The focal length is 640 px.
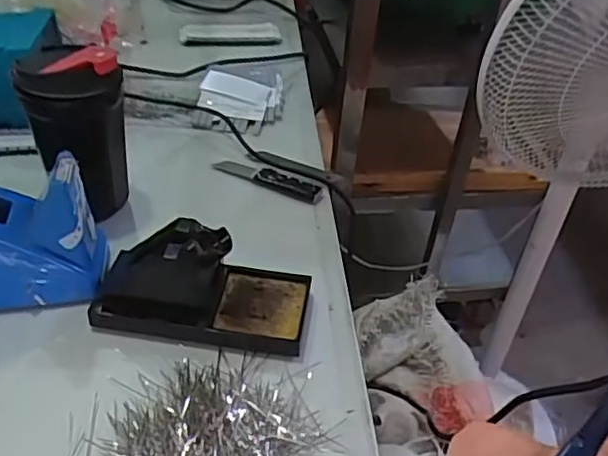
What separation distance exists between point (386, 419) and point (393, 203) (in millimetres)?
595

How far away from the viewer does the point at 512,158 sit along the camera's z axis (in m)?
0.86

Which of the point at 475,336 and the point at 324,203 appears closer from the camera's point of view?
the point at 324,203

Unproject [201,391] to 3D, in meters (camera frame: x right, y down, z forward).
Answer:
(-0.070, 0.112, 0.430)

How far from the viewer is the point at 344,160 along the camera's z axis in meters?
1.52

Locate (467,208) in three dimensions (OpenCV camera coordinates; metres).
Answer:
(0.355, -0.041, 1.411)

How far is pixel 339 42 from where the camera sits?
3.863 ft

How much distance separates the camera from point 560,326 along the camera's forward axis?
1802 mm

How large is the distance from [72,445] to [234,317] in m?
0.15

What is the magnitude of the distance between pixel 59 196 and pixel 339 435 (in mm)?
257

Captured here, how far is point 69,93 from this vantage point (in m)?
0.49

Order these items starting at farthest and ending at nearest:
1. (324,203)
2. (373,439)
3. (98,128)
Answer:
1. (324,203)
2. (98,128)
3. (373,439)

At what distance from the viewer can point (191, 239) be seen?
0.46 metres

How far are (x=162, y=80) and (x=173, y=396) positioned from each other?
1.547 ft

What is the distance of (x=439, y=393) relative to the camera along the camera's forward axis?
88.5 cm

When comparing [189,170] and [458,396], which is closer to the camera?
[189,170]

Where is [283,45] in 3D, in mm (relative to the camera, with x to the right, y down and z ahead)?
(-28, -244, 876)

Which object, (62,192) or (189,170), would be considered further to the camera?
(189,170)

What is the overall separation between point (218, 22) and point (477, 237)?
81.2 cm

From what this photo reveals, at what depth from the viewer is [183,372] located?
0.45 meters

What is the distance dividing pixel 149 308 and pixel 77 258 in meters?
0.07

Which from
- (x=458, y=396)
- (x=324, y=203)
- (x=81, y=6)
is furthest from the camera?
(x=458, y=396)

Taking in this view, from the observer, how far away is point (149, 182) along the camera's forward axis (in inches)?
24.28
